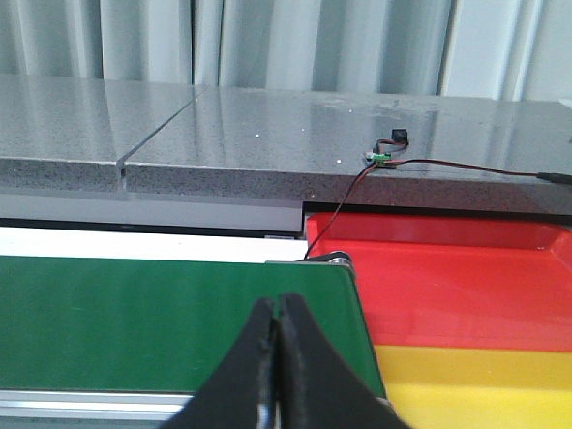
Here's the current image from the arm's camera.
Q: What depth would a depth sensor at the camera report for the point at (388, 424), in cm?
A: 6.7
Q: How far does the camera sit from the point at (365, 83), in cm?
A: 121.2
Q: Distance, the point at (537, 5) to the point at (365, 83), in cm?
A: 41.7
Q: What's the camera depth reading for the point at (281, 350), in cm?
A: 9.3
